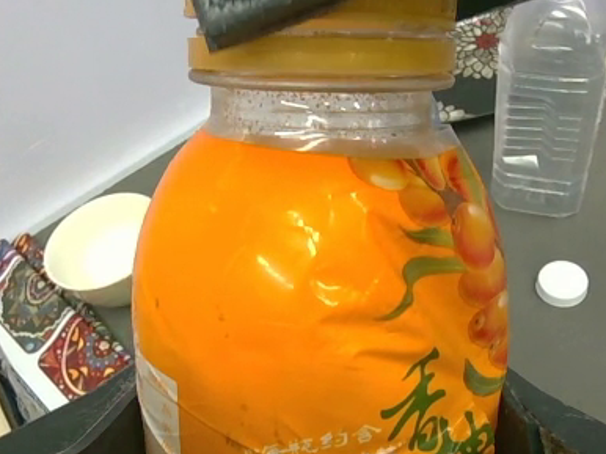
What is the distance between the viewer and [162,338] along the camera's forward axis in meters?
0.086

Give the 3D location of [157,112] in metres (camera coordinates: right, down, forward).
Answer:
(-0.172, -0.134, 0.743)

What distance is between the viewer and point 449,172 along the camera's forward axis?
0.286 feet

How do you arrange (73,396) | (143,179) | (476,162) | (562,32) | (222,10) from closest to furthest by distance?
(222,10), (562,32), (73,396), (476,162), (143,179)

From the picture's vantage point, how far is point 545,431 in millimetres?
87

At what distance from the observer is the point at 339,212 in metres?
0.079

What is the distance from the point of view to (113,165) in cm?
74.1

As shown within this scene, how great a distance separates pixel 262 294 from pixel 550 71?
0.442m

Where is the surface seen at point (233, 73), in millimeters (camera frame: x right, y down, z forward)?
(-9, -20, 84)

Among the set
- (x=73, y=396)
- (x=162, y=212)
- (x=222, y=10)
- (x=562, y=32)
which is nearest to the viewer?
(x=222, y=10)

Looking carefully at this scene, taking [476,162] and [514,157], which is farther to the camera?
[476,162]

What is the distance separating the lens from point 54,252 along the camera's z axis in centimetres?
57.3

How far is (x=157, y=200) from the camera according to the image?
0.309 ft

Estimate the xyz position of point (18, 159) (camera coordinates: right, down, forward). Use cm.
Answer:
(-30.7, -7.2, 67.0)

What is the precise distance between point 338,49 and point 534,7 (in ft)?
1.396

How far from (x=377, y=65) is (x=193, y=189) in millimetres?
30

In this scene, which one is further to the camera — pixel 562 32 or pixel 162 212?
pixel 562 32

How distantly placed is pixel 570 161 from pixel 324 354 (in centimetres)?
48.8

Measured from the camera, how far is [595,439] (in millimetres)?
84

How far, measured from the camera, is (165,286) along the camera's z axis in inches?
3.37

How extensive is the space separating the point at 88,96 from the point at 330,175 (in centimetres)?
66.1

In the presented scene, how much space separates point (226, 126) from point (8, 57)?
2.016 feet

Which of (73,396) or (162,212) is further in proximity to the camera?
(73,396)
